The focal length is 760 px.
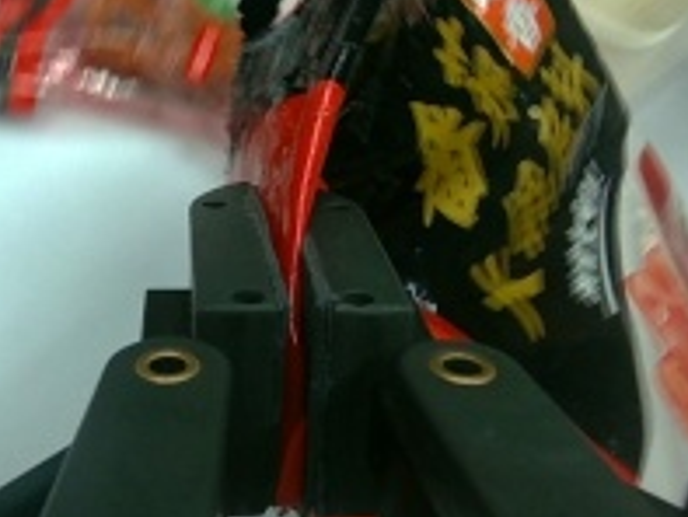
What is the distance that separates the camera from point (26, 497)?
0.210ft

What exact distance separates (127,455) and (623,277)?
0.123m

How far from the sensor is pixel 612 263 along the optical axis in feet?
0.519

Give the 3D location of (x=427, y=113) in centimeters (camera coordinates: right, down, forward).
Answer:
(1.3, -2.4, 13.4)

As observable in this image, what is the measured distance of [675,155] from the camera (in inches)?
13.11

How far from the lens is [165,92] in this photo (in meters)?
0.242

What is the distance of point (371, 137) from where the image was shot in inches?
5.16

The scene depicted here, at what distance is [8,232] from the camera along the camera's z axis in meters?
0.210

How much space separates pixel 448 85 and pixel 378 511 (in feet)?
0.246

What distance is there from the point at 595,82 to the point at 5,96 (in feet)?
0.556

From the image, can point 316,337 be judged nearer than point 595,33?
Yes

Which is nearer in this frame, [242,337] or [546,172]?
[242,337]

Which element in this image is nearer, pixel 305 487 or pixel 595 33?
pixel 305 487

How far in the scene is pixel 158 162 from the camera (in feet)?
0.800

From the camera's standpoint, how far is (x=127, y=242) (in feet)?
0.726

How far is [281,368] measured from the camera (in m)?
0.085

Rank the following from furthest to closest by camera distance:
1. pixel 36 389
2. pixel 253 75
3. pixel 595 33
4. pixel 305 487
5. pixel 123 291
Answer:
1. pixel 595 33
2. pixel 123 291
3. pixel 36 389
4. pixel 253 75
5. pixel 305 487

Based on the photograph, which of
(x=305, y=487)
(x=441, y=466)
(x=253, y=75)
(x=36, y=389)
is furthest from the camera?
(x=36, y=389)

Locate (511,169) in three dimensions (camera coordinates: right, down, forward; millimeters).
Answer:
(29, -16, 143)

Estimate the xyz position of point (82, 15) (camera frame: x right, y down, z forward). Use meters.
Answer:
(-0.088, -0.082, 0.247)

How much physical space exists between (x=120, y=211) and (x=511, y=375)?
0.173 m

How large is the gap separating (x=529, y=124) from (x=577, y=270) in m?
0.030
